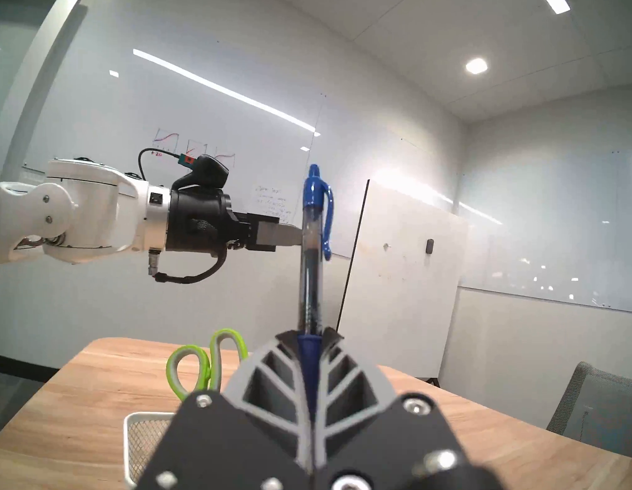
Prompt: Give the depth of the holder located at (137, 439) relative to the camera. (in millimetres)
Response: I'd estimate 209 mm.

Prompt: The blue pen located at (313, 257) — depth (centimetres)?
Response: About 13.9 cm from the camera.

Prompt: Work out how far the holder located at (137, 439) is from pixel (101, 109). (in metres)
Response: Approximately 2.081 m.

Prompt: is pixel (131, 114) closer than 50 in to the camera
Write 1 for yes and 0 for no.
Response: 0

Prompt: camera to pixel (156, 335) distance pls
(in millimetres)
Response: Somewhere near 1812 mm.

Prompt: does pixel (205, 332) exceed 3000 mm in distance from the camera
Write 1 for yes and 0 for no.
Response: 0

